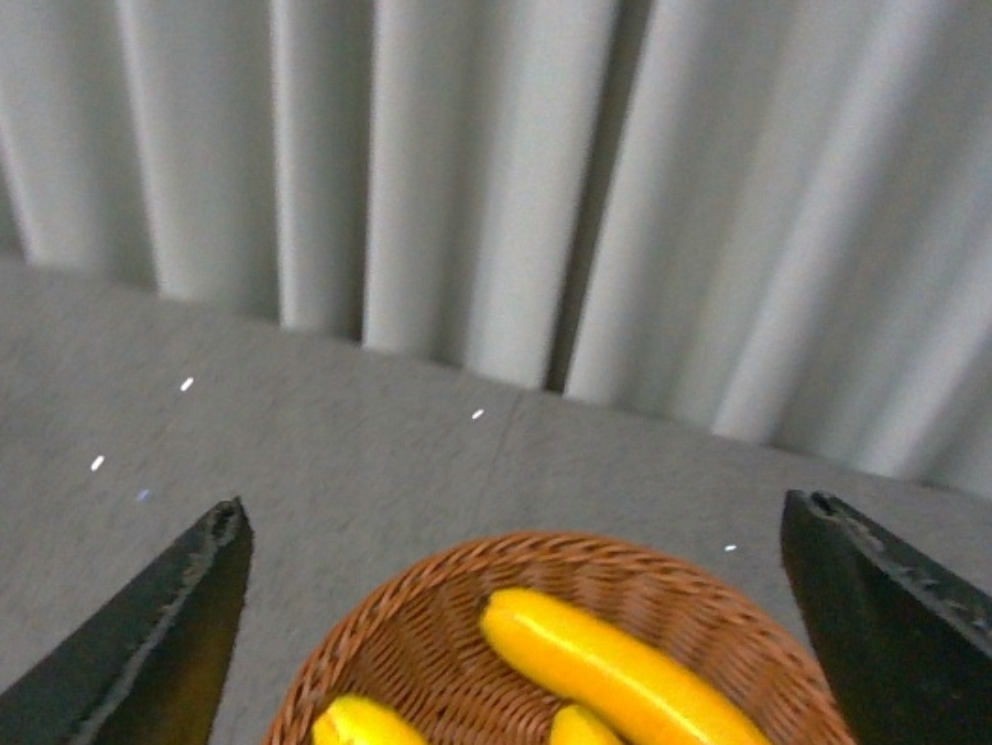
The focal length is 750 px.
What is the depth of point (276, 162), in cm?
60.6
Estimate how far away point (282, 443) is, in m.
0.532
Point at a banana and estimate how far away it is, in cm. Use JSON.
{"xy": [582, 657], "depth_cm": 35.1}
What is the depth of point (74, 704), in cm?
6.5
